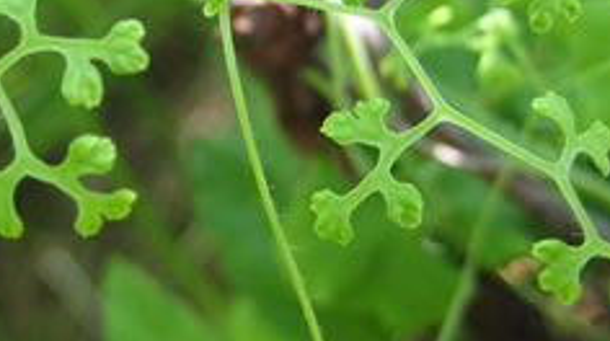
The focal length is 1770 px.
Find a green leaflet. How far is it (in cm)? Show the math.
Position in the image: (373, 179)
Opposite edges: (347, 241), (386, 102)
Apparent size = √((386 − 347)² + (241 − 102)²) = 144 px
Physical size ≈ 1.4 cm
Depth = focal length × physical size / apparent size = 1770 × 1.4 / 144 = 17.2 cm
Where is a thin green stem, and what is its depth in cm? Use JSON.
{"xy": [275, 215], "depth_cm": 17.3}
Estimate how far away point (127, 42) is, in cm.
16.8
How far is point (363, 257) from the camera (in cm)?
23.0
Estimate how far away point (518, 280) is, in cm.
24.6
